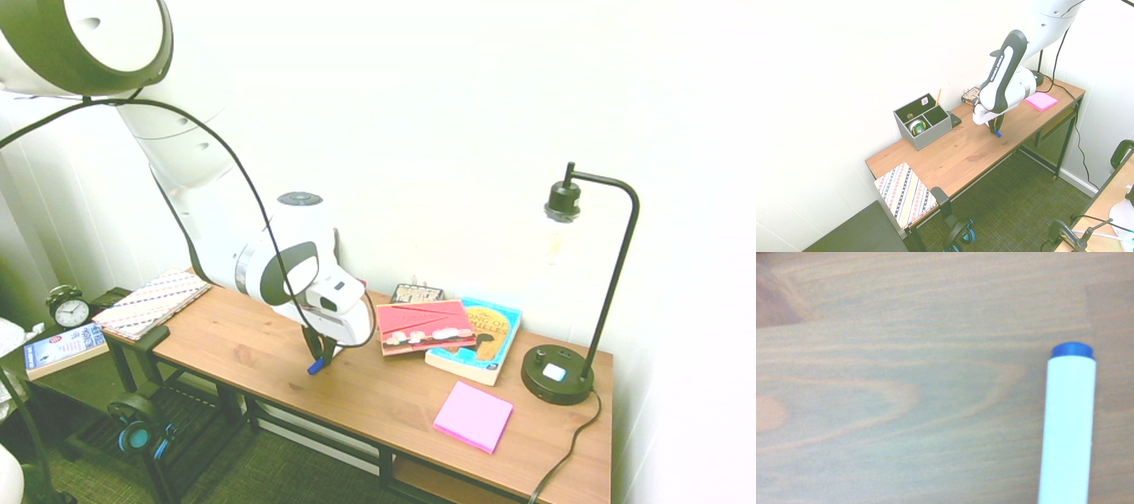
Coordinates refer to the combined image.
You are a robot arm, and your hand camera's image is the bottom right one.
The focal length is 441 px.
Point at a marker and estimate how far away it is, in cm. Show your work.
Position in the image: (1066, 471)
Edge pixels: (1040, 471), (1088, 475)
Span in the image = √((1088 − 1040)² + (475 − 471)²) = 48 px
Real span ≈ 1.6 cm
Depth = focal length × real span ÷ span in the image = 441 × 1.6 ÷ 48 = 14.7 cm
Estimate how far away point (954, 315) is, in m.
0.168
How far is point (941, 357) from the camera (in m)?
0.166
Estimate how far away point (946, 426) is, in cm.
16.2
